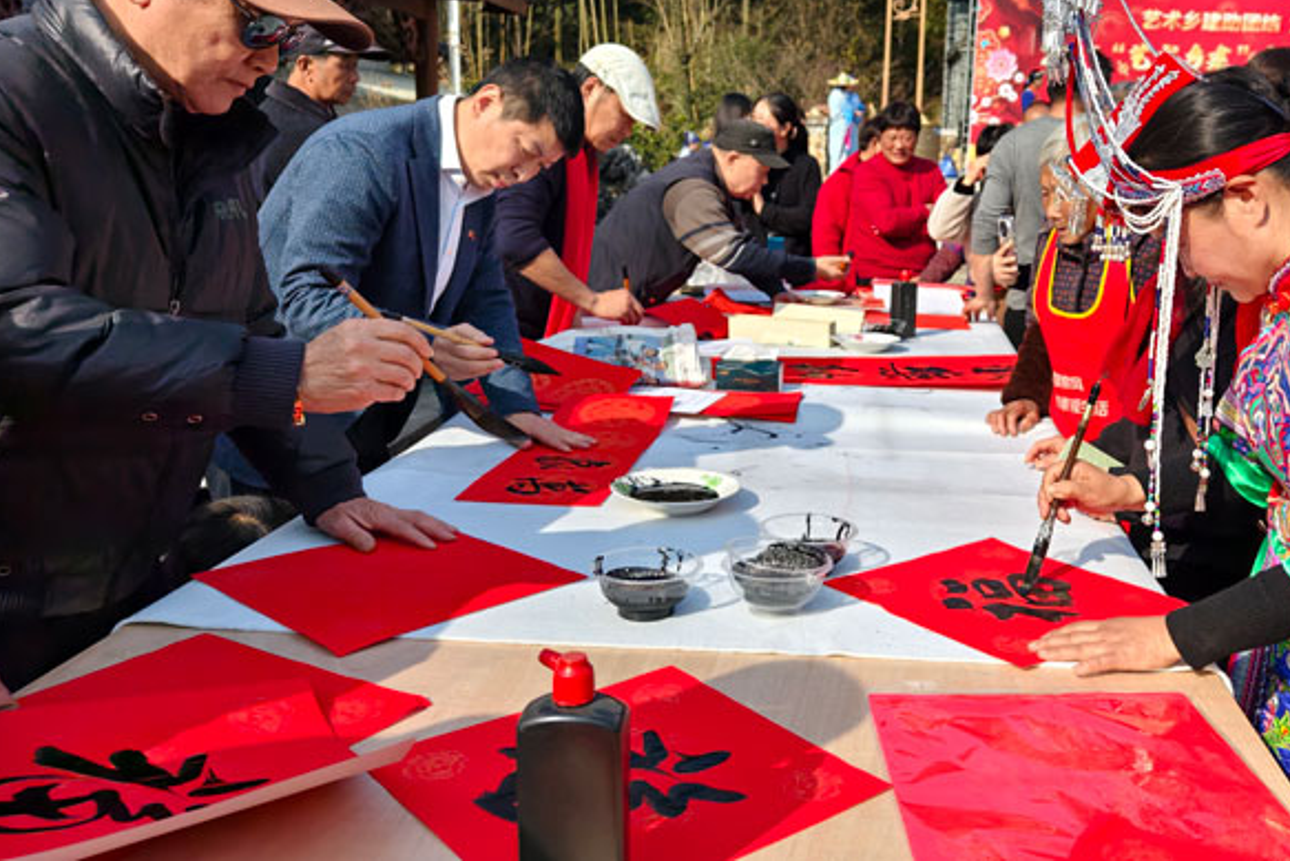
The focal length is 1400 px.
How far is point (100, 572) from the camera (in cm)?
121.0
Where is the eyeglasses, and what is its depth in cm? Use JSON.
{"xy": [255, 21], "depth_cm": 119.2}
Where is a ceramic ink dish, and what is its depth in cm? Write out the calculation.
Location: (675, 490)
Endpoints: (614, 488), (740, 488)
Size in the image = 740 − 614 = 126 px
Real size ≈ 13.4 cm
Depth = focal length × real size / size in the image = 1400 × 13.4 / 126 = 148.9 cm
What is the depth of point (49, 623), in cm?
119.5
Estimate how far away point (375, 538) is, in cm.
135.1
